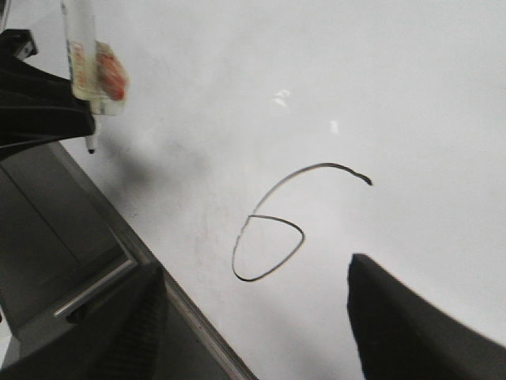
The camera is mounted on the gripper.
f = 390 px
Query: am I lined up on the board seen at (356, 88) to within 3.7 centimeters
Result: no
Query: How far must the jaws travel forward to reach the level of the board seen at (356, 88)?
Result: 16.4 centimeters
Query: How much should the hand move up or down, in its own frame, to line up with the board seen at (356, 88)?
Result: 3.8 centimeters up
